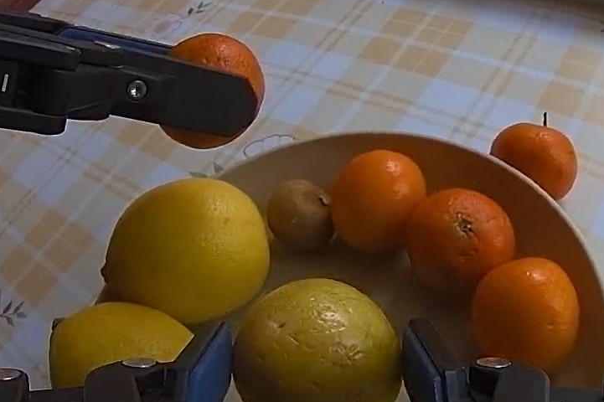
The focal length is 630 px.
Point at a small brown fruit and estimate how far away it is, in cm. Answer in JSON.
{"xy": [296, 205], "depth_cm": 24.9}
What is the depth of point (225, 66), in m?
0.185
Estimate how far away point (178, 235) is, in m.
0.222
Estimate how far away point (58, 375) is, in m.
0.196
